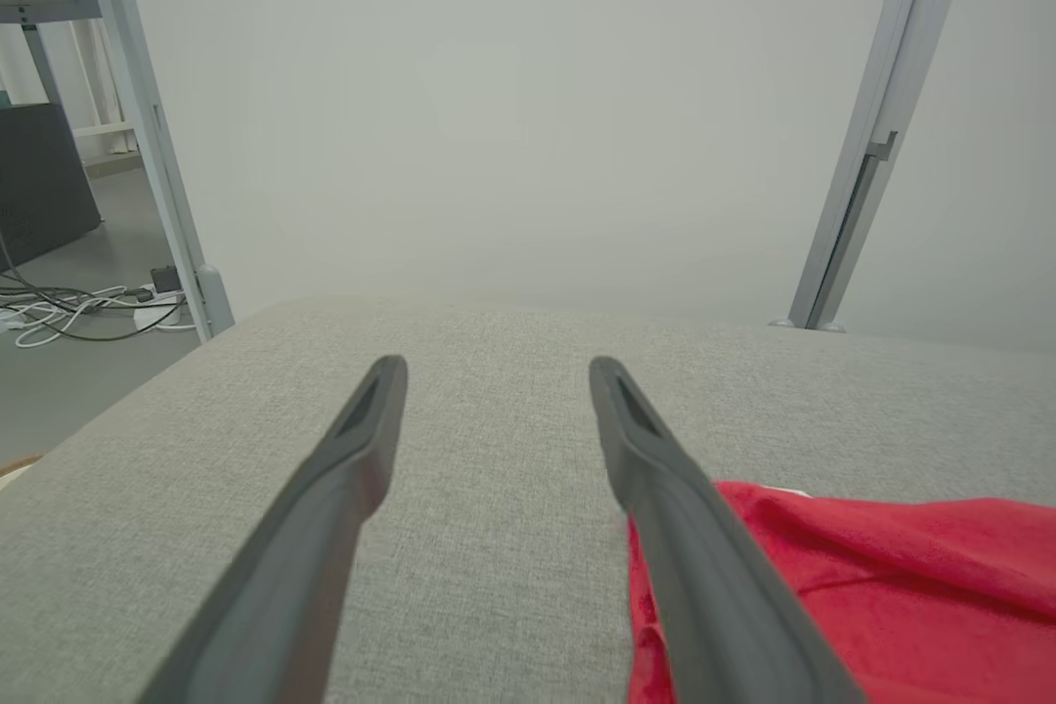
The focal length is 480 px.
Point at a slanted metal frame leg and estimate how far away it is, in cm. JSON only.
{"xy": [906, 66], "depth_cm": 54.6}
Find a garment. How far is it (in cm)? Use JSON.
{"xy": [971, 594], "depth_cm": 18.6}
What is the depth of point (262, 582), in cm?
5.7
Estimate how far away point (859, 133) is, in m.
0.589
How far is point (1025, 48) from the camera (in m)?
0.510
